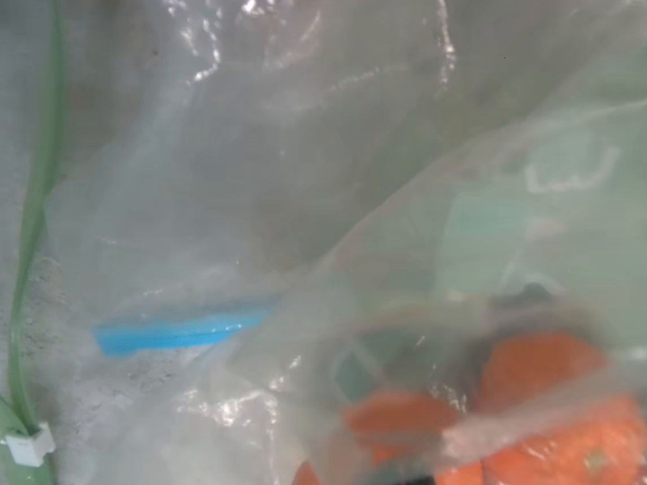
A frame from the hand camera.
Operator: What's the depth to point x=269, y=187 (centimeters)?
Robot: 15.5 centimeters
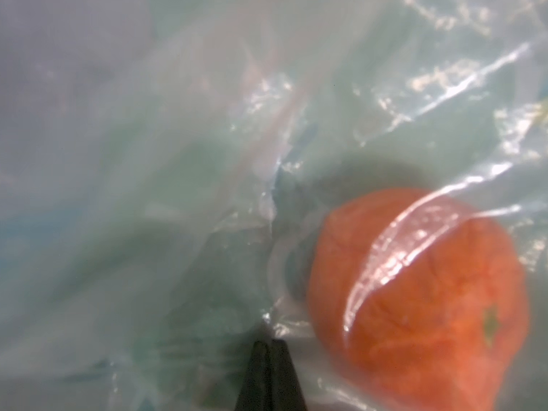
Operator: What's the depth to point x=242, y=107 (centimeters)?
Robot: 7.0 centimeters
